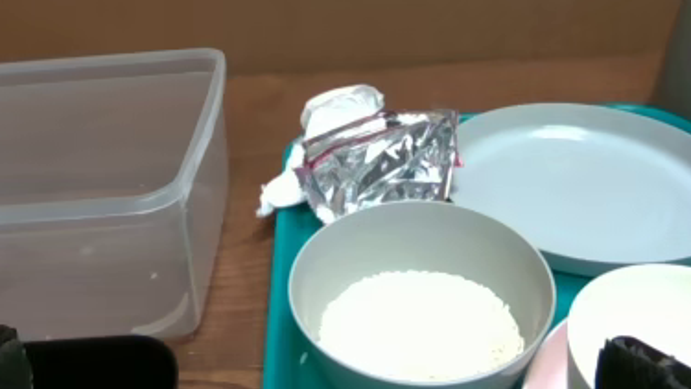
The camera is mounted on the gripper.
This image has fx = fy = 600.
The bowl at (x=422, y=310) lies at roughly 31.4 cm from the camera.
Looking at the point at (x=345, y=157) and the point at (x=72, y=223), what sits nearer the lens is the point at (x=72, y=223).
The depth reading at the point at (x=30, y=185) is 43.6 cm.
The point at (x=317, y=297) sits 31.0 cm from the camera.
